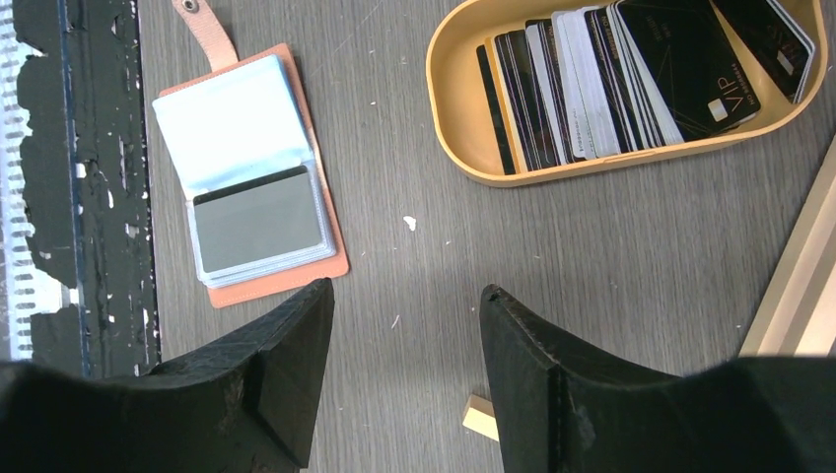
range to the tray located at (x=465, y=130) from gripper tips - 15 cm.
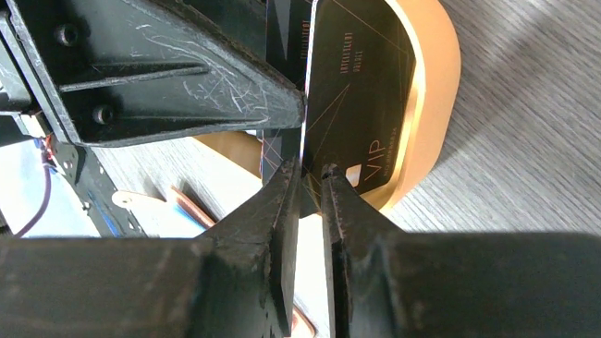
range to the thin dark credit card located at (x=361, y=60) from gripper tips - 4 cm.
